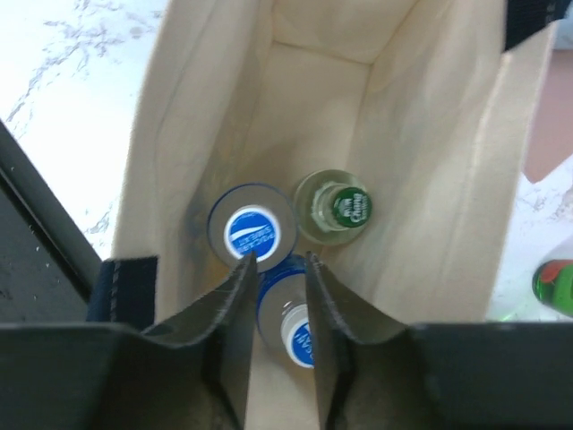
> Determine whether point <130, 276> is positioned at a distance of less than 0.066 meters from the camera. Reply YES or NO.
NO
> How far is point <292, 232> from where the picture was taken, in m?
0.23
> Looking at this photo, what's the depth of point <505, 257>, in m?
0.42
